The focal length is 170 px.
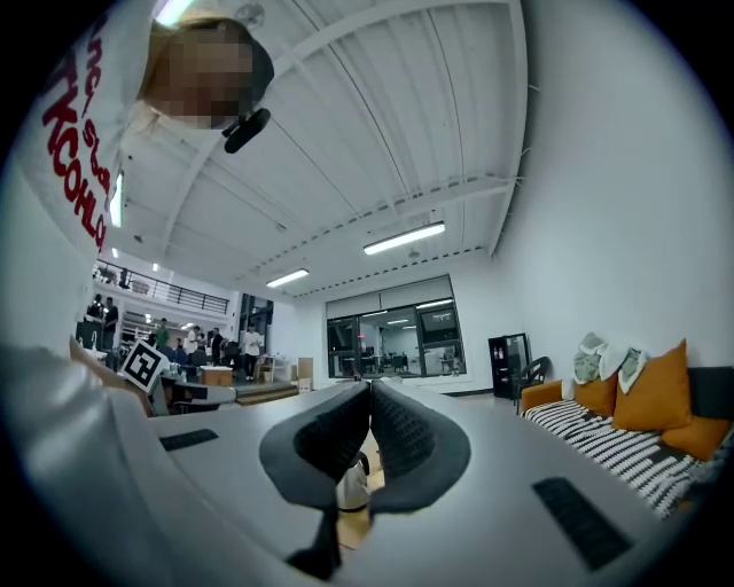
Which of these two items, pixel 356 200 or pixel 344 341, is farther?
pixel 344 341

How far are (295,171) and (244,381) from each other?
5.306 metres

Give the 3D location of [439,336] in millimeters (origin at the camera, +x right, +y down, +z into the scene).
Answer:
(1450, 866, 3570)

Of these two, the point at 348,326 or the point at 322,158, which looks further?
the point at 348,326

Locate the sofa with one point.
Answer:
(625, 431)

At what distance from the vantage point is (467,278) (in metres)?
3.325

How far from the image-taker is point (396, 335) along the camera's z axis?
13.291 feet

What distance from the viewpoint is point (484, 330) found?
294.6 centimetres

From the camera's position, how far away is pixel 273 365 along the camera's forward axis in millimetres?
4399

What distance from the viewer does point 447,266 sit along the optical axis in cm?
356.4

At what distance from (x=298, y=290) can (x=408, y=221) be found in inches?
143.74

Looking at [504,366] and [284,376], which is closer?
[504,366]

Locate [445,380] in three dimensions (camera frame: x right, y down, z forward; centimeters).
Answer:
(143.4, 165.6, 308.1)

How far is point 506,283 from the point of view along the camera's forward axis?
2869 millimetres

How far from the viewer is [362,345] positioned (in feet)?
14.364

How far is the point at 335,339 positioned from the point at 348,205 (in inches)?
143.82

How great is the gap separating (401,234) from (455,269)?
1907mm

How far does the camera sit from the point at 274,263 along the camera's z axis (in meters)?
3.070
